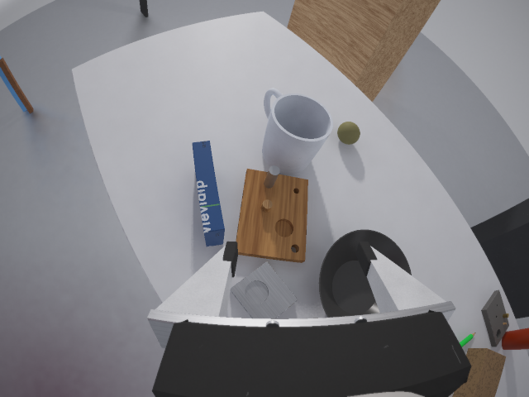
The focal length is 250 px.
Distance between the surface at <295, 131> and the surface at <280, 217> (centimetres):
15
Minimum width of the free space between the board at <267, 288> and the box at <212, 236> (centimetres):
5
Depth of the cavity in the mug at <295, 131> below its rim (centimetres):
9
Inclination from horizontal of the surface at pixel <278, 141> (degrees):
89
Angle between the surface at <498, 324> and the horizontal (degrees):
0
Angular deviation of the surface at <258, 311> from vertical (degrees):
90
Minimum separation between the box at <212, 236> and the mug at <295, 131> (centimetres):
8
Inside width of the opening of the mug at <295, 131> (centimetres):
8
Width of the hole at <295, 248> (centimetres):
1
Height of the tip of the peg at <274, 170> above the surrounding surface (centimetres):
4
